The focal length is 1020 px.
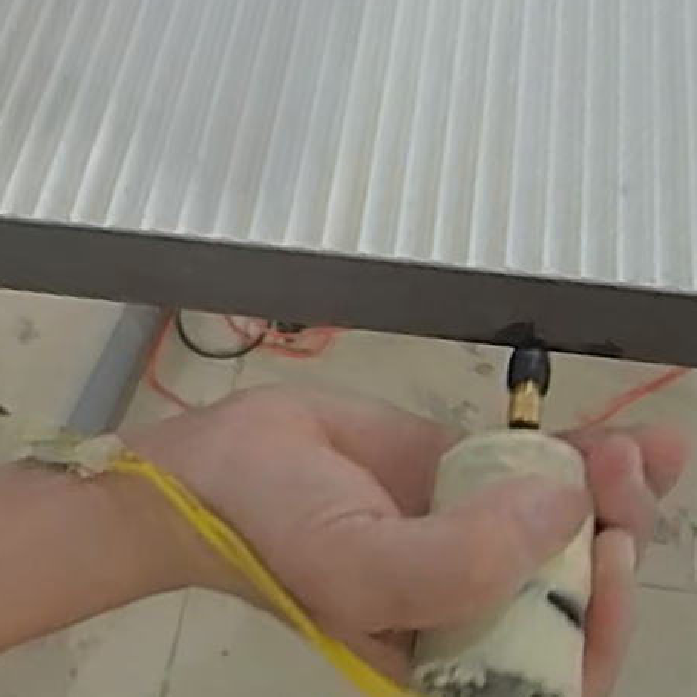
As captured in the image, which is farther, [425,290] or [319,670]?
[319,670]

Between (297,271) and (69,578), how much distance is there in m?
0.113

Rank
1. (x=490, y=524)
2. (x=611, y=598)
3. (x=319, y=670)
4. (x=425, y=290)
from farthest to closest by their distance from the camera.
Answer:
(x=319, y=670) > (x=425, y=290) > (x=611, y=598) > (x=490, y=524)

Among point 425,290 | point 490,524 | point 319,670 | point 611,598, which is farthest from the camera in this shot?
point 319,670

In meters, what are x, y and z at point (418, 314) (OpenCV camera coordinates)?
(0.023, -0.011, 0.330)

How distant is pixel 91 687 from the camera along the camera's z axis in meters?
1.193

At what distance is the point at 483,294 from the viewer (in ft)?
1.034

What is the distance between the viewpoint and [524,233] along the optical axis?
318 millimetres

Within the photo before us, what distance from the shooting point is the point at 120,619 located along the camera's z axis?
3.983ft

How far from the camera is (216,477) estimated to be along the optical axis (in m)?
0.274

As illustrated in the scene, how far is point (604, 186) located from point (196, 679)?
3.338 feet

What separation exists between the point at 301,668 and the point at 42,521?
966 mm

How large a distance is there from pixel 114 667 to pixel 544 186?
1034 mm

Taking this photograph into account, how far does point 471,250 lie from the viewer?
1.027 ft

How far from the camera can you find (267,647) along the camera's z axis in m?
1.206

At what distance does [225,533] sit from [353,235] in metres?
0.104

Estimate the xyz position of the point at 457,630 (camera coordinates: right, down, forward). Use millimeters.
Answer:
(26, 67, 238)

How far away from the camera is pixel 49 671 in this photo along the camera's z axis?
119.6 centimetres

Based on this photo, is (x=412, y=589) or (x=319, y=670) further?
(x=319, y=670)

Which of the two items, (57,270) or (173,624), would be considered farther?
(173,624)

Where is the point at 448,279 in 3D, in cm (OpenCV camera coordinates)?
(3.0, -2.1, 31.2)

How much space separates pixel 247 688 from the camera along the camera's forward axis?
1.197 metres

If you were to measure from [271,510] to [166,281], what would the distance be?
0.106m
